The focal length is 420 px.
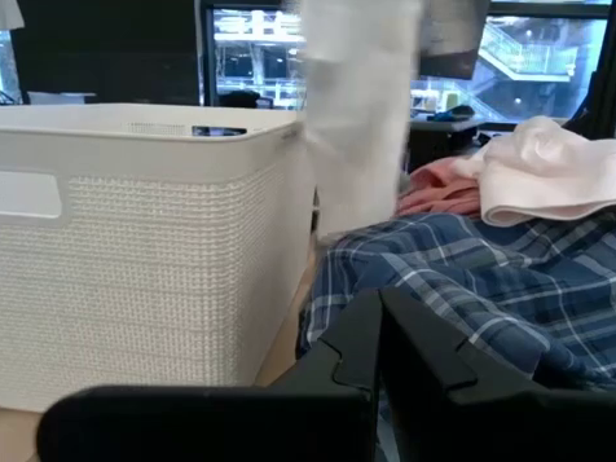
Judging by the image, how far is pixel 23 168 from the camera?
0.26 metres

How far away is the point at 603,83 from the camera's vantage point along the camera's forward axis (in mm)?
654

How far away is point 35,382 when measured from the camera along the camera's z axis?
0.34 metres

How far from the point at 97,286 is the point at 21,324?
0.08m

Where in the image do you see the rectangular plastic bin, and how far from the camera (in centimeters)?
(108,243), 27.3 centimeters

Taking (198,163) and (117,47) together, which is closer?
(198,163)

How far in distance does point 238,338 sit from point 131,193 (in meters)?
0.13

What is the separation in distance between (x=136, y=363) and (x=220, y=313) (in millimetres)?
82

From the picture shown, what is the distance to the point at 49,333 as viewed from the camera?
0.31 m

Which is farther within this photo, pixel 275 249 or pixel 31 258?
pixel 275 249

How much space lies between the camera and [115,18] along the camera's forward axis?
2.84 meters

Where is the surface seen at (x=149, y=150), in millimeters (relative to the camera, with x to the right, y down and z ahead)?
(-90, -46, 243)

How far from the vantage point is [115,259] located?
0.907 ft

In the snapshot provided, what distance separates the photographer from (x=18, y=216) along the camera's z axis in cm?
27.8

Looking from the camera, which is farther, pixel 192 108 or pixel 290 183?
pixel 192 108

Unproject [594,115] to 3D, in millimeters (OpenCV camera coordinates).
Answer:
(487, -196, 682)

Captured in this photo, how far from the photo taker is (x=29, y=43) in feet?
9.72

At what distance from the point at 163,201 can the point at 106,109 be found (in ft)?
1.28

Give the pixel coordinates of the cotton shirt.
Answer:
(535, 302)
